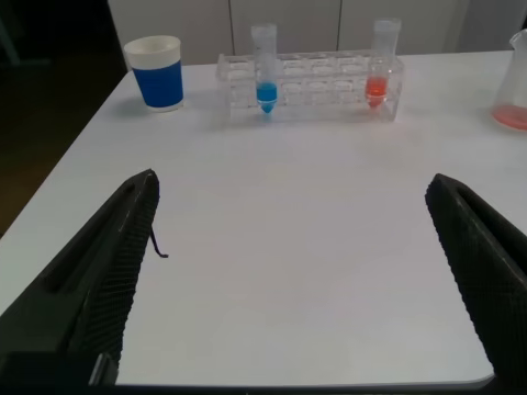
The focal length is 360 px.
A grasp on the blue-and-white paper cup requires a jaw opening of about 62 mm.
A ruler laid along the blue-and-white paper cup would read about 107 mm.
